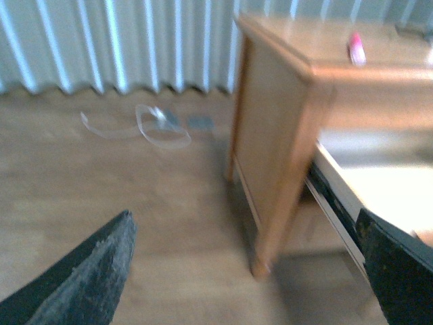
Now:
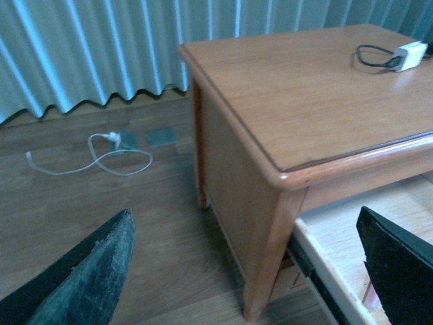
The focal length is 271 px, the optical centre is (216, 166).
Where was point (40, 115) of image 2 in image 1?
[101, 91]
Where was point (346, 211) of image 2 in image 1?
[367, 167]
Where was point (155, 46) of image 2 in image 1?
[210, 45]
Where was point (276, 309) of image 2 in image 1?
[285, 276]
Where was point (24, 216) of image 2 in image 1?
[72, 161]
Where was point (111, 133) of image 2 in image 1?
[158, 112]
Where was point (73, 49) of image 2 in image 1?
[140, 37]
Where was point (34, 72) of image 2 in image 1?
[104, 51]
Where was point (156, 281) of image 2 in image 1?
[176, 231]
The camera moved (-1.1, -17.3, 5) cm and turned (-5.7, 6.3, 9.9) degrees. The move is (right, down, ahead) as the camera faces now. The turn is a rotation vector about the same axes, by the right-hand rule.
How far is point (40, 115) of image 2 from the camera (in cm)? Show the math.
Same point in image 1: (101, 91)
Lens distortion: small
Without the rotation = (101, 91) rotated by (5.7, -6.3, -9.9) degrees = (45, 82)
Parallax in y = 82 - 115 = -33 px
Pixels from centre = 82 - 166 = -84 px
Depth = (focal length × move down - pixels from centre × move ahead) / parallax = (271 × (-17.3) - (-84) × 5) / (-33) = (-4688.3 - (-420)) / (-33) = -4268.3 / (-33) = 129.3 cm
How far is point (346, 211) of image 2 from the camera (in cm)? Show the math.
Same point in image 1: (367, 167)
Lens distortion: small
Without the rotation = (367, 167) rotated by (5.7, -6.3, -9.9) degrees = (327, 118)
Parallax in y = 118 - 211 = -93 px
Pixels from centre = 118 - 166 = -48 px
Depth = (focal length × move down - pixels from centre × move ahead) / parallax = (271 × (-17.3) - (-48) × 5) / (-93) = (-4688.3 - (-240)) / (-93) = -4448.3 / (-93) = 47.8 cm
